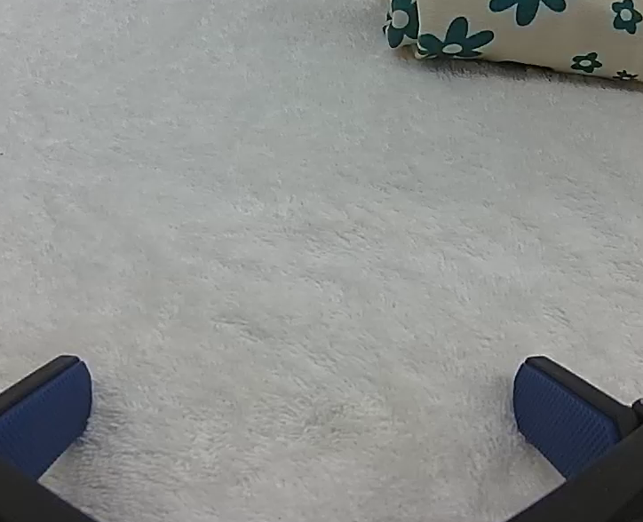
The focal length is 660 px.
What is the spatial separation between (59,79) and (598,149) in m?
0.228

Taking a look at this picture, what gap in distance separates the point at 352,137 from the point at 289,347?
98 mm

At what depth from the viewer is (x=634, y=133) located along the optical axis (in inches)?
9.52

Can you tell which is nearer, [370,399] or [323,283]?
[370,399]

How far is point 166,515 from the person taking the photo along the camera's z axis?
0.429 ft

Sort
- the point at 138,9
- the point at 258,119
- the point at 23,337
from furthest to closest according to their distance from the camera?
the point at 138,9
the point at 258,119
the point at 23,337

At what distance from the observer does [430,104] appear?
0.836 feet

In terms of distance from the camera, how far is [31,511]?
64 mm

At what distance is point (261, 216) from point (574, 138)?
0.408 ft

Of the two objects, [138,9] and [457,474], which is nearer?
[457,474]

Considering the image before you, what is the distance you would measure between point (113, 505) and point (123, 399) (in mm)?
29

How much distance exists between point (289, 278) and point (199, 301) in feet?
0.084

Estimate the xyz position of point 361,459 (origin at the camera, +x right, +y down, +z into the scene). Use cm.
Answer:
(0.9, 4.4, 14.3)

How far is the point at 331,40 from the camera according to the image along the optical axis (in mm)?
297

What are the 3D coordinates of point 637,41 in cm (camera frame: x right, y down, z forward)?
(13.5, -9.1, 24.8)

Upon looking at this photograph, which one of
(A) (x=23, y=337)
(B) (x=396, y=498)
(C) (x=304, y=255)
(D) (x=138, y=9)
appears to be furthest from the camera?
(D) (x=138, y=9)

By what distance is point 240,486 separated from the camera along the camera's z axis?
137mm

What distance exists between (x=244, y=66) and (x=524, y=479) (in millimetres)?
207

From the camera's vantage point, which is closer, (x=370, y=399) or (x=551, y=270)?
(x=370, y=399)

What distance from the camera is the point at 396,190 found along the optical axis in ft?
0.698

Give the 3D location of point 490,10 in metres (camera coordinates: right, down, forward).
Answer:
(0.069, -0.100, 0.249)

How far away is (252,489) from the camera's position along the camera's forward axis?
137mm

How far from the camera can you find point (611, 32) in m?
0.247
